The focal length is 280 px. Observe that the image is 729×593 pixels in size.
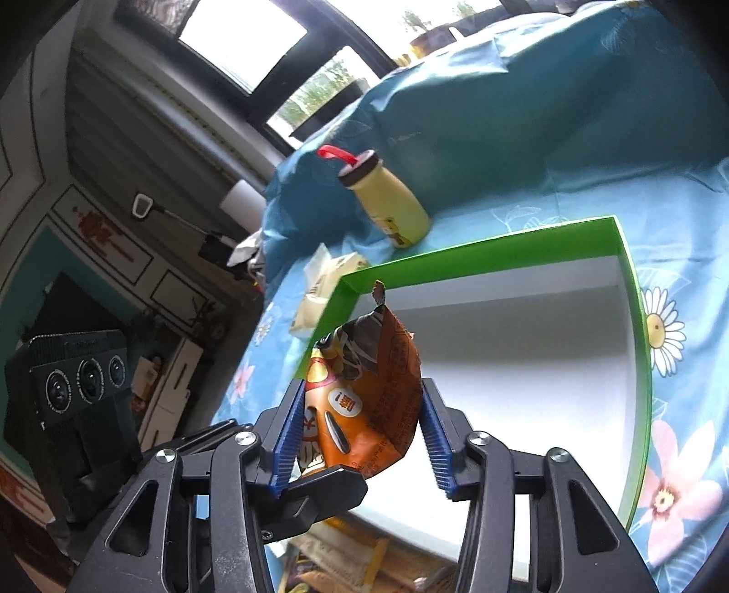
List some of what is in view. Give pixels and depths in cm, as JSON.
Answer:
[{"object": "green box", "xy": [479, 256], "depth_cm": 20.2}]

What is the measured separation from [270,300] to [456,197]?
496 mm

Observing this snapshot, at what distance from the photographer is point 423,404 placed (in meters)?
0.104

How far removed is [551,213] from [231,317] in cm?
247.1

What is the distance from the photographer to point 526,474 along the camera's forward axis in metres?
0.061

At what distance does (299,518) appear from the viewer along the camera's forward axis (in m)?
0.068

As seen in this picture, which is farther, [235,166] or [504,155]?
[235,166]

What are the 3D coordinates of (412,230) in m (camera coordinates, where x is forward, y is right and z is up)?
(0.367, 0.068, 0.112)

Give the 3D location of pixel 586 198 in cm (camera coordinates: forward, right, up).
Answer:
(20.7, 23.5, 11.9)

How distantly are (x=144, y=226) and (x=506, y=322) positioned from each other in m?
2.460

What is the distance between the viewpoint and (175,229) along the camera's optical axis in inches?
63.96

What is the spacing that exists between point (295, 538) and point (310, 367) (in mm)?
140

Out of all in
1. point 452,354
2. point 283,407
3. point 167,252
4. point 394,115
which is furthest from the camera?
point 167,252

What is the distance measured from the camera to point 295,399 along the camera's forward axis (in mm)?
101

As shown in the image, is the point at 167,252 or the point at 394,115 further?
the point at 167,252

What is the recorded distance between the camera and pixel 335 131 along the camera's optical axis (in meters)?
0.436

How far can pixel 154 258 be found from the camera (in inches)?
74.21

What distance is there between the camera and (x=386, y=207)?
34.7cm
